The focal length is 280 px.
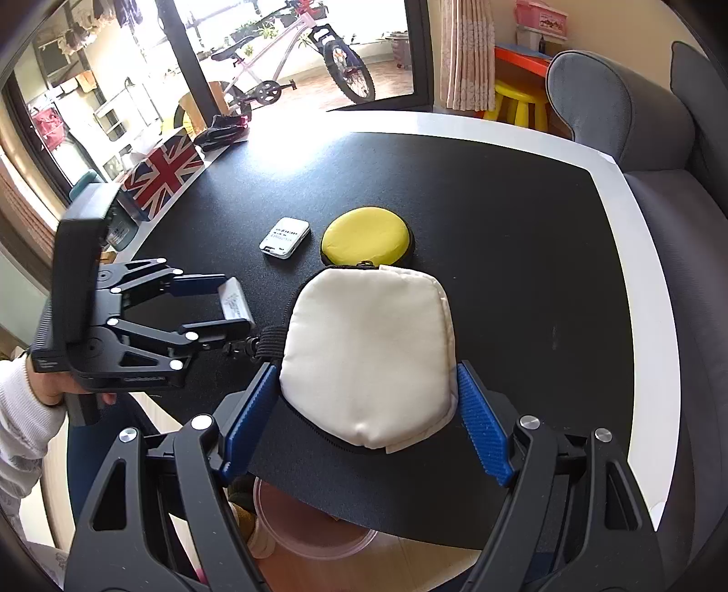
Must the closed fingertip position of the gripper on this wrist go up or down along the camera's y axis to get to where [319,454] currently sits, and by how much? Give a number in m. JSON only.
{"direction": "down", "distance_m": 0.071}

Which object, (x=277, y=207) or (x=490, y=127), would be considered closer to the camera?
(x=277, y=207)

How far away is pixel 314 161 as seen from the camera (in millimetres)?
354

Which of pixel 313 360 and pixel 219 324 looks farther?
pixel 219 324

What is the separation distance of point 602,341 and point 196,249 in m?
0.438

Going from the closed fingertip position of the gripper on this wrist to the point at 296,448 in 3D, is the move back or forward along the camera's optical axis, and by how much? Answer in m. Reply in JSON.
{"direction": "forward", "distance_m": 0.042}

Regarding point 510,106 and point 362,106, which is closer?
point 510,106

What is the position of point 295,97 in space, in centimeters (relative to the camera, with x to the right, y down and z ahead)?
(-39.9, -115.0, 129.3)

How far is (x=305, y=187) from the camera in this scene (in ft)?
1.056

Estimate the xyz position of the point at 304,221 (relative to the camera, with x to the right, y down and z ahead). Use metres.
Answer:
(-0.061, -0.075, 0.274)

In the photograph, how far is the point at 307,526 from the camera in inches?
15.34

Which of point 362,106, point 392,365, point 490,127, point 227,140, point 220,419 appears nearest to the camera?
point 220,419

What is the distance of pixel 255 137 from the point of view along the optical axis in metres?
0.452

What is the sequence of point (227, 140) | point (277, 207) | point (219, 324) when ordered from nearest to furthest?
point (219, 324) → point (277, 207) → point (227, 140)

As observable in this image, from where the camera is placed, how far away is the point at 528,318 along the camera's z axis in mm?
192

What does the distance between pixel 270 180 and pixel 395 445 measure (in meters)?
0.363

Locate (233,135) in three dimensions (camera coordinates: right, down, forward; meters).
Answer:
(-0.270, -0.331, 0.463)

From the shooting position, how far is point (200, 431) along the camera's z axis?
0.065 m

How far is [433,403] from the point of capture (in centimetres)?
9.9

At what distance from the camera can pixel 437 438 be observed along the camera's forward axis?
0.530ft

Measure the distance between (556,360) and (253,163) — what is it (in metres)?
0.469

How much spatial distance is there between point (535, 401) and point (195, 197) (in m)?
0.505

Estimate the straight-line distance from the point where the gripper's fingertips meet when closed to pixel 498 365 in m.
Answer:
0.108

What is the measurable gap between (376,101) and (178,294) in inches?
58.07

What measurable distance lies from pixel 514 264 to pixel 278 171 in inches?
12.81

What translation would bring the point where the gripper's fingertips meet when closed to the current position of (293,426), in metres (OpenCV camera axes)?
(-0.051, 0.056, 0.051)

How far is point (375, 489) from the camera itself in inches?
5.89
